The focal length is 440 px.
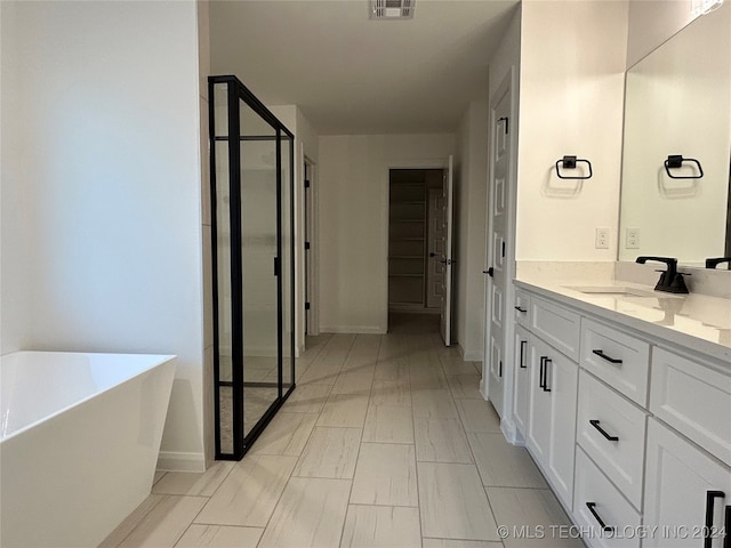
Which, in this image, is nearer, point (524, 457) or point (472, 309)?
point (524, 457)

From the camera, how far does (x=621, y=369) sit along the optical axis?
1.25 m

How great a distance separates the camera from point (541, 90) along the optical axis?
238cm

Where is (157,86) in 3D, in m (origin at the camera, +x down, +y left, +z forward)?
(-0.87, 0.97, 2.06)

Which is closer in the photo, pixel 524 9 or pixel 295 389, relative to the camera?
pixel 524 9

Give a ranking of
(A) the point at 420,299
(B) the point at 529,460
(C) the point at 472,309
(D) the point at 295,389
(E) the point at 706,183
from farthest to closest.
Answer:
(A) the point at 420,299
(C) the point at 472,309
(D) the point at 295,389
(B) the point at 529,460
(E) the point at 706,183

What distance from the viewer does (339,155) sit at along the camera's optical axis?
5297 millimetres

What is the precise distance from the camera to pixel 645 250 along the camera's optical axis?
2.25m

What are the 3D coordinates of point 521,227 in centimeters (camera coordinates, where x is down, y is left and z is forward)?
(-25, -85, 241)

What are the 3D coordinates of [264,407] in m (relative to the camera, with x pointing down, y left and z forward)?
(0.83, 0.63, 2.78)

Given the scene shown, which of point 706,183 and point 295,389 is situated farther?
point 295,389

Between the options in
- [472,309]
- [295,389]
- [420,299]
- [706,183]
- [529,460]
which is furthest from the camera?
[420,299]

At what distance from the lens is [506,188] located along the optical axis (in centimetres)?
261

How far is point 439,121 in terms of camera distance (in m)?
4.61

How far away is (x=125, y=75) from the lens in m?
2.08

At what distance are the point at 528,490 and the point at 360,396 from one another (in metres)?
1.43

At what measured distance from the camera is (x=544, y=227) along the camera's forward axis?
242 centimetres

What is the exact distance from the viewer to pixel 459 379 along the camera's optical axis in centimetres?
360

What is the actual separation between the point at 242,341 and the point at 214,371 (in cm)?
21

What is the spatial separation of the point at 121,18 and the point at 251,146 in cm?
82

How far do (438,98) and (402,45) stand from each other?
1.13 meters

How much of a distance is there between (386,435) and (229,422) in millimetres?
879

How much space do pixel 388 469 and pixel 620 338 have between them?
133cm
